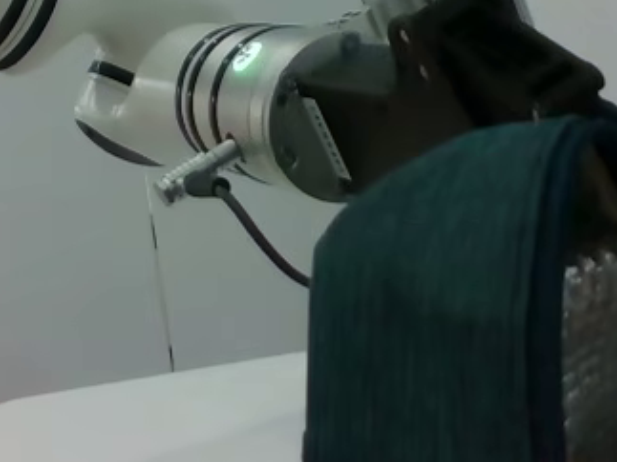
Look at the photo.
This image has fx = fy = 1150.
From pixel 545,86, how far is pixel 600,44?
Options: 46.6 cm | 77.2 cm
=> 77.2 cm
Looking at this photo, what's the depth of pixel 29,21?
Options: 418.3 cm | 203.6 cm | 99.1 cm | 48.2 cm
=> 48.2 cm
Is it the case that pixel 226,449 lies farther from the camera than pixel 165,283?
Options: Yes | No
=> No
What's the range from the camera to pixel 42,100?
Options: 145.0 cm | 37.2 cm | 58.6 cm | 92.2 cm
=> 145.0 cm
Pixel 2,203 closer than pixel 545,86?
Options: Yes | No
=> No
